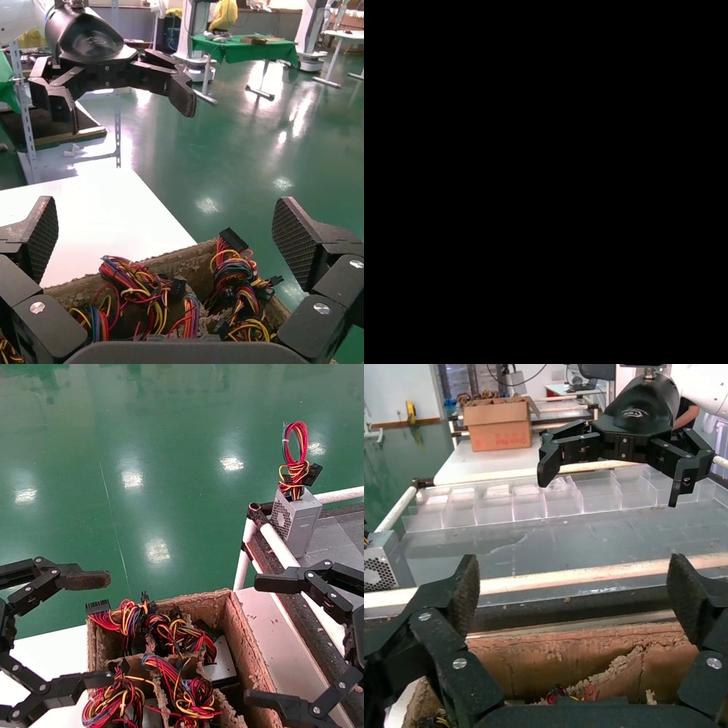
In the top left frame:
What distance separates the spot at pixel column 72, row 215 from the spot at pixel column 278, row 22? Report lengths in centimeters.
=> Straight line: 774.3 centimeters.
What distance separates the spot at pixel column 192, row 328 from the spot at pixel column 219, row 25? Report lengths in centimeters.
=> Straight line: 722.1 centimeters.
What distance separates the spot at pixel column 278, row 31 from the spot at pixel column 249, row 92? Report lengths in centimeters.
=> Straight line: 404.2 centimeters.
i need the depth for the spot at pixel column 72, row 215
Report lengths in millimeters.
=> Approximately 927 millimeters.
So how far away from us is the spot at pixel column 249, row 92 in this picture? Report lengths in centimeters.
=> The spot at pixel column 249, row 92 sits about 432.6 centimeters away.
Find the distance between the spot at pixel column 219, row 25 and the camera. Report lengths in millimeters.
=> The depth is 6750 millimeters.
